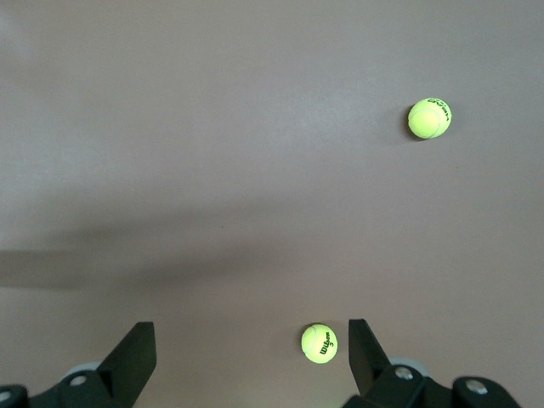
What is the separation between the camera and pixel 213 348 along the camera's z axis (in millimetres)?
667

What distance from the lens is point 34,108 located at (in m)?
0.594

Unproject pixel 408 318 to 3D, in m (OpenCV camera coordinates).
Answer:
(0.267, 0.224, 0.649)

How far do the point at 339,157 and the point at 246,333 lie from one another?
391mm

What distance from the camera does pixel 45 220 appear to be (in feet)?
2.058

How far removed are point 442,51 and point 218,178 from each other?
454mm

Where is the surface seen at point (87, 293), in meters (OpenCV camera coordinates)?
(-0.374, 0.177, 0.652)

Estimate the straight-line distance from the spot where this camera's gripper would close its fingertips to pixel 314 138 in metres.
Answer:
0.476

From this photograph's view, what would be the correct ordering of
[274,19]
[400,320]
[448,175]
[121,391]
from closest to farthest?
1. [121,391]
2. [274,19]
3. [448,175]
4. [400,320]

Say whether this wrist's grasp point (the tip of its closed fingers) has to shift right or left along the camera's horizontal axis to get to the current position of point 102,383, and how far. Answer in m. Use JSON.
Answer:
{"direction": "left", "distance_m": 0.044}

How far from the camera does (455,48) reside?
566mm

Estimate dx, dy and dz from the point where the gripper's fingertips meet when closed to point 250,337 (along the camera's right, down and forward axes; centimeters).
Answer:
(-3.7, 20.6, 49.8)

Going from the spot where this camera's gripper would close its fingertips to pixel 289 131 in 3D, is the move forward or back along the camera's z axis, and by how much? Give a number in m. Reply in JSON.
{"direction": "forward", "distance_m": 0.431}

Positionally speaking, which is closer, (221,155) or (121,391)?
(121,391)

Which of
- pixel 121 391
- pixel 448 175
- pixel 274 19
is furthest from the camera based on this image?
pixel 448 175

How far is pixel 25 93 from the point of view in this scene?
23.21 inches

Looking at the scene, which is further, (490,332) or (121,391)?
(490,332)

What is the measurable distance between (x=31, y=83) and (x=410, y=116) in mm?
673

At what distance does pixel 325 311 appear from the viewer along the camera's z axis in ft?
2.132

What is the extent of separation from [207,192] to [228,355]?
0.337 m

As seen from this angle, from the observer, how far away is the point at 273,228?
62.4 cm

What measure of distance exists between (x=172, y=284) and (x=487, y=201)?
0.620 metres

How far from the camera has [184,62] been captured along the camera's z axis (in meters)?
0.578

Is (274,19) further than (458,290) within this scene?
No

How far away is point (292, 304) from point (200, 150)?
346mm

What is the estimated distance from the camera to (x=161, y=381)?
0.681 m

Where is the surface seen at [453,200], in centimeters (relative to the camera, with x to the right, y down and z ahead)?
(33.5, -1.0, 61.0)
